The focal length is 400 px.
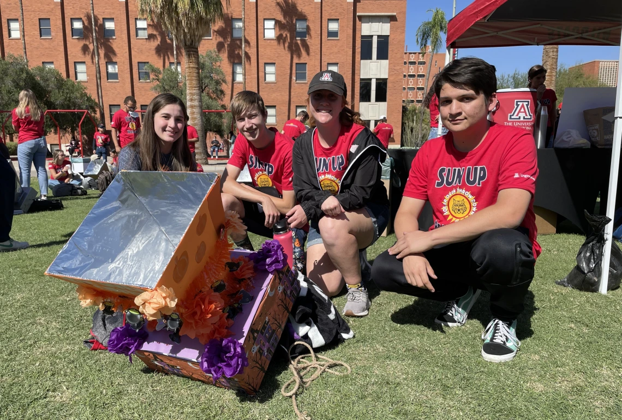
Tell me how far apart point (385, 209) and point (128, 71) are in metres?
30.7

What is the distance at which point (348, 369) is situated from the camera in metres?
1.85

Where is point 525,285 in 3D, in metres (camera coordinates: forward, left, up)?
(1.91, -1.04, -0.36)

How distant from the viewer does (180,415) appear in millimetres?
1584

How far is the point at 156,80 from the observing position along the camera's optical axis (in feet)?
93.1

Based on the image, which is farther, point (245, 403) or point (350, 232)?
point (350, 232)

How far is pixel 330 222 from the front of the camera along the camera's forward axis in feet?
8.11

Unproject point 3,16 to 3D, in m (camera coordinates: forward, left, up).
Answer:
(27.47, 21.37, 13.44)

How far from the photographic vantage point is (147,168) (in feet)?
8.05

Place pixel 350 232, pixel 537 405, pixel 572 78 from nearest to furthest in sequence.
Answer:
pixel 537 405
pixel 350 232
pixel 572 78

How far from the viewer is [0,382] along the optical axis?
1.82 meters

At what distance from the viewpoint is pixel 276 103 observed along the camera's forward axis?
29156 mm

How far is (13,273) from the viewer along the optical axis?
338 cm

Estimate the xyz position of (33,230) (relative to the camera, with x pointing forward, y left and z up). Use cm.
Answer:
(512, 360, -27)

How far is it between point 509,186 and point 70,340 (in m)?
2.48

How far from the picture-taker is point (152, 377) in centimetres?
185

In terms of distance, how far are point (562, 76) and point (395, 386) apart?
38908 mm

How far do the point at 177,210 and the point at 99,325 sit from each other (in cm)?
77

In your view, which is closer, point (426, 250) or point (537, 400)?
point (537, 400)

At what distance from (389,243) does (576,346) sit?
2.36 metres

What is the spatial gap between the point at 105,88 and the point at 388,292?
31.5 meters

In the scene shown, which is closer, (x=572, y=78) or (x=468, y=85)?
(x=468, y=85)

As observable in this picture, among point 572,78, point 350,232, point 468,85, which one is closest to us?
point 468,85
